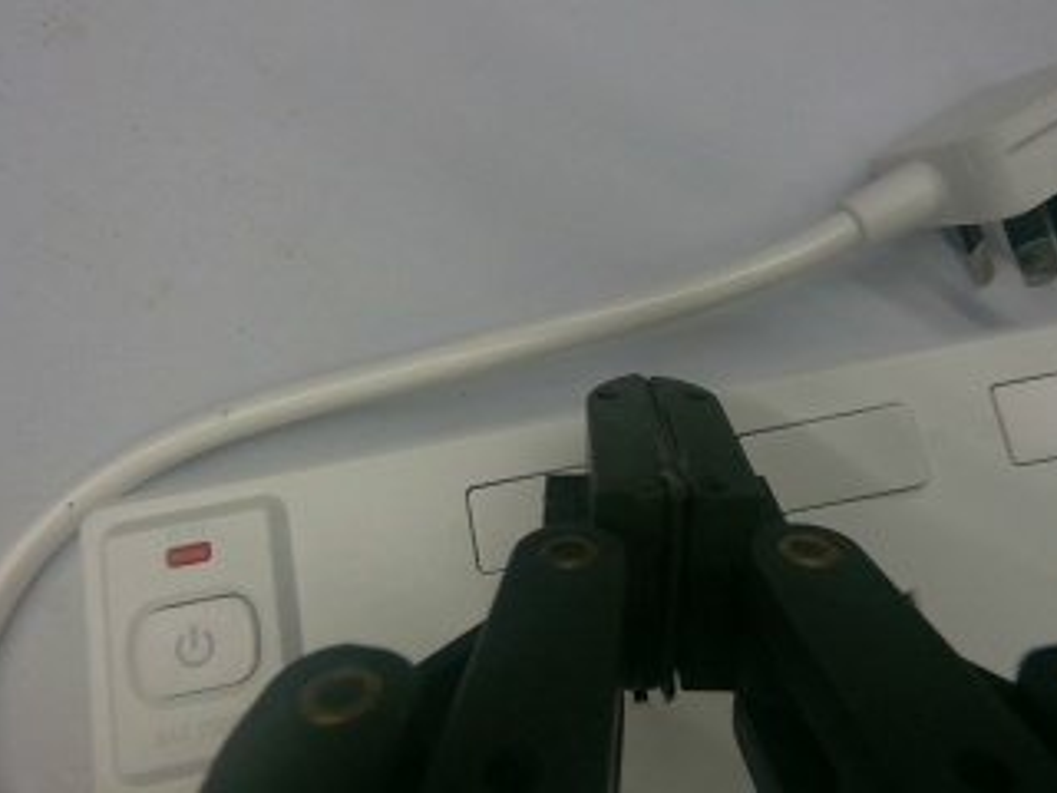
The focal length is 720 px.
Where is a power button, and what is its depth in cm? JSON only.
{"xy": [196, 636], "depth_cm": 10.9}
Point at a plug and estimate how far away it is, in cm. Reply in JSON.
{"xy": [1045, 123], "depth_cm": 11.4}
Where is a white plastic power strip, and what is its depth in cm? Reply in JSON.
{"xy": [1045, 467], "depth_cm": 11.4}
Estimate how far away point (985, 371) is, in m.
0.12
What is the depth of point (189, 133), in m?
0.16
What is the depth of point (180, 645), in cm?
10.8
